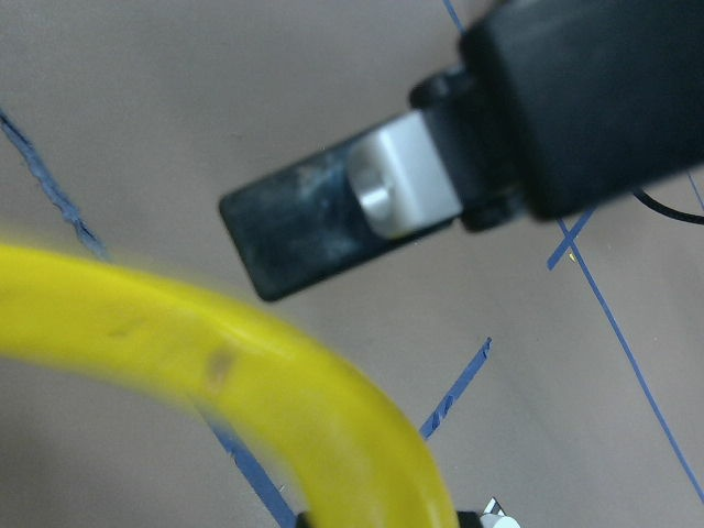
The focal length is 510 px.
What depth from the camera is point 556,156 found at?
7.3 centimetres

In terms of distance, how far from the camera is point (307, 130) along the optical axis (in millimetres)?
347

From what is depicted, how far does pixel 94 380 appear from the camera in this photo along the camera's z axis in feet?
0.778

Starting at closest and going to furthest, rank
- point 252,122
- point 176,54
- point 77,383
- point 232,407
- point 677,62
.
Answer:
1. point 677,62
2. point 232,407
3. point 77,383
4. point 176,54
5. point 252,122

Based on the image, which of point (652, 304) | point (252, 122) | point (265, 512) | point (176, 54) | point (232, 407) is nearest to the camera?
point (232, 407)

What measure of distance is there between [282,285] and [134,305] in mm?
89

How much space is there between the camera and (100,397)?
23.8 centimetres

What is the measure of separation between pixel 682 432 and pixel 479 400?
35.6 cm

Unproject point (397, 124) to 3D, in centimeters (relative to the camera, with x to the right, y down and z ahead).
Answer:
(0.8, -2.4, 8.8)

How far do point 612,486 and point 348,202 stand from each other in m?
0.504

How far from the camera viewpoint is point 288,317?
0.308 meters

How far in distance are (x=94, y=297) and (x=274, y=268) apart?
0.100m

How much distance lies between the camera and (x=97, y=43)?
27.1 cm

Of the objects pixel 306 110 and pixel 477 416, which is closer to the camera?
pixel 306 110

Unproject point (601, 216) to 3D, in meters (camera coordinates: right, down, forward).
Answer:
(0.281, -0.057, 0.578)

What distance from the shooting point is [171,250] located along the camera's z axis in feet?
0.894

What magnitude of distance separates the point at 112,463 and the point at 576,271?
1.478ft

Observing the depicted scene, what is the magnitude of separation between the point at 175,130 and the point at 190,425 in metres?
0.161

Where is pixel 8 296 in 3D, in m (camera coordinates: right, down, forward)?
(-0.117, 0.010, 0.173)

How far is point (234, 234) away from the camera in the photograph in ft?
0.319

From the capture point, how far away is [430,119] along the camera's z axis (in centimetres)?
8.7

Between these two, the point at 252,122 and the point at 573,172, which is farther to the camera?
the point at 252,122

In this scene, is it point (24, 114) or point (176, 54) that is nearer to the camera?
point (24, 114)
